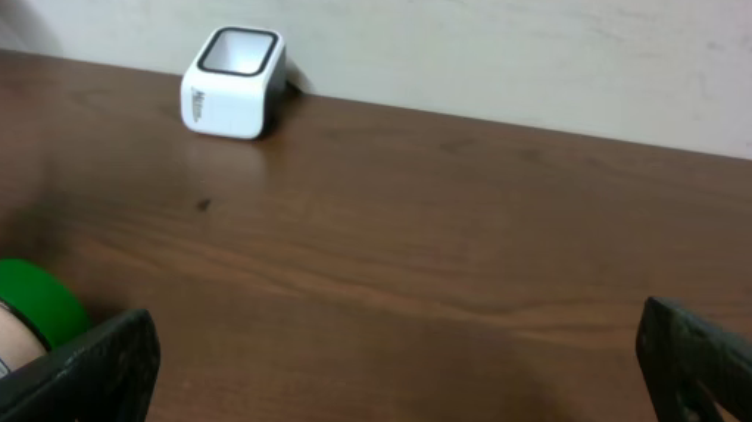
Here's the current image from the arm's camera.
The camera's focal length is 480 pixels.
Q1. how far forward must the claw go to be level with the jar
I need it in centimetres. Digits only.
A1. 9.5

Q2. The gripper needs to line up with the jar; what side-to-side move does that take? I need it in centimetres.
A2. 17.3 to the left

